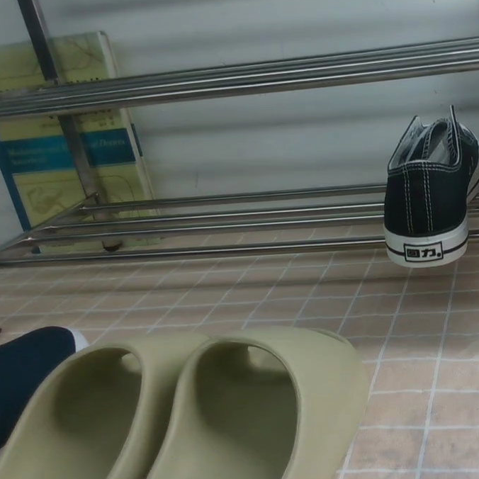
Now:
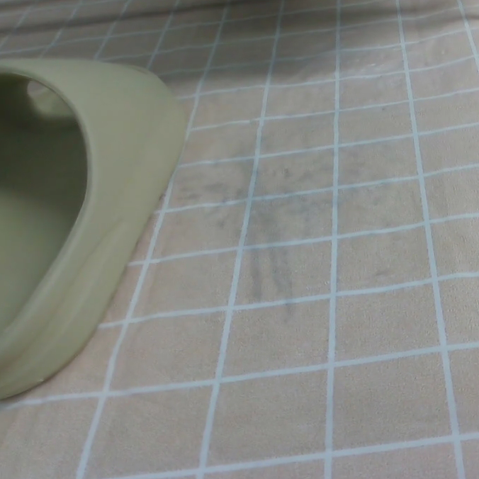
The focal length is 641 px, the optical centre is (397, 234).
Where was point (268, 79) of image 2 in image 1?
[440, 352]
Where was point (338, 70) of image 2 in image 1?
out of view
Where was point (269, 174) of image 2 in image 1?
[437, 447]
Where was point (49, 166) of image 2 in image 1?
[258, 417]
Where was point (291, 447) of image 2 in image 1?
out of view
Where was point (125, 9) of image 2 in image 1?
[323, 275]
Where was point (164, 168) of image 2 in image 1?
[349, 430]
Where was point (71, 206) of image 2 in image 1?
[271, 457]
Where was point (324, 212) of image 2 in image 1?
out of view
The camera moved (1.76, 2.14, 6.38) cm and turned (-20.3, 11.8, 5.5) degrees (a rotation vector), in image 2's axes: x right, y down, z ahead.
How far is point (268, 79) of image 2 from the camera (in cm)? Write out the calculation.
In image 1: (440, 352)
Lens distortion: small
Corrected for the turn = (440, 352) rotated by (20.3, -11.8, -5.5) degrees = (306, 124)
Parallax in y = 124 − 79 = 45 px
Pixels from centre = 124 − 234 = -110 px
Depth = (focal length × move down − pixels from centre × move ahead) ÷ parallax = (641 × 2.14 − (-110) × 6.38) ÷ 45 = (1371.74 − (-701.8)) ÷ 45 = 2073.54 ÷ 45 = 46.1 cm
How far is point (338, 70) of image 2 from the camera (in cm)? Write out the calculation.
In image 1: out of view, so can't triangulate
Depth ≈ 45.9 cm
